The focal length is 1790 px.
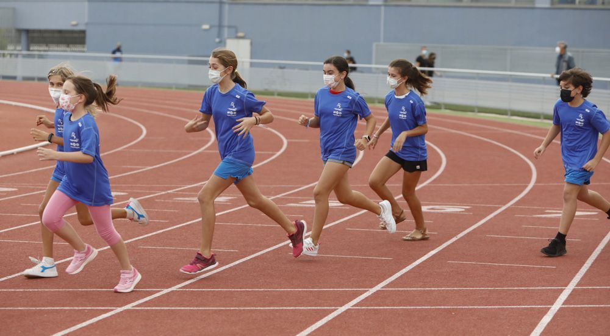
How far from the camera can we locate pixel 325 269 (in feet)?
50.4

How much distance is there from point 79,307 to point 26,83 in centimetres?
6012

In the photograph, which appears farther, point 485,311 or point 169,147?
point 169,147

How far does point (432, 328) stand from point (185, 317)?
1690 millimetres

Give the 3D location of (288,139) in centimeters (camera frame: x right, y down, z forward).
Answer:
(-36, -62, 3850)

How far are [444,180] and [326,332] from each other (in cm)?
1670

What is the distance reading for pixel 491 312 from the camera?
12453 millimetres

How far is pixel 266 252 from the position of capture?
55.1ft

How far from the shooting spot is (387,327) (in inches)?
462

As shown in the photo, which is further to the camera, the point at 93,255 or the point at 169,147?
the point at 169,147

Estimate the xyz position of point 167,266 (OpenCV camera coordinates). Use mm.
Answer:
(-1186, 847, 15422)

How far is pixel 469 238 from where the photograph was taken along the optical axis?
18516 mm

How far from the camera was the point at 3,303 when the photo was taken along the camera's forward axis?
41.6ft

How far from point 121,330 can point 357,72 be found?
46.9m

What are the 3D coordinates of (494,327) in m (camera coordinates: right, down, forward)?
(1.24, 1.04, 11.70)

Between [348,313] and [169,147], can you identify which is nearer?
[348,313]

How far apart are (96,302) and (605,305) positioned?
366 centimetres

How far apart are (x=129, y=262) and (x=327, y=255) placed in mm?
3480

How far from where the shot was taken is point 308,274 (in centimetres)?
1492

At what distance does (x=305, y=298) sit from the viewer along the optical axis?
13.2 meters

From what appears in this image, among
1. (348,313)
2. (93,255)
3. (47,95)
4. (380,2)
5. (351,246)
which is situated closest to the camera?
(348,313)

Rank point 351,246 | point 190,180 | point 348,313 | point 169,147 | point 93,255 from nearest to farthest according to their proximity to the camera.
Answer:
1. point 348,313
2. point 93,255
3. point 351,246
4. point 190,180
5. point 169,147

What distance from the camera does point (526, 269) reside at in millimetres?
15430
